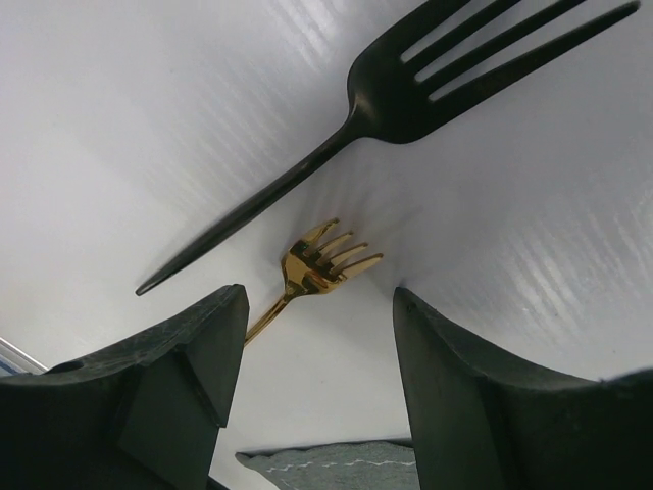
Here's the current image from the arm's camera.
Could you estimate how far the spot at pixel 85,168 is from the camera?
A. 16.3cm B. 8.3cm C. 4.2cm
A
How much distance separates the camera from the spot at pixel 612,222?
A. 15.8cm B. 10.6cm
B
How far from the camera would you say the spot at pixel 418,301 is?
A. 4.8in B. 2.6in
A
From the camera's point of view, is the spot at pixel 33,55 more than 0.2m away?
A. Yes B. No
B
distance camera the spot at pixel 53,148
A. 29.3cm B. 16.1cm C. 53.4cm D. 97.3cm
B
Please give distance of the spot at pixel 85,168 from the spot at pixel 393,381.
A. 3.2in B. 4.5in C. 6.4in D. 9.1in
C
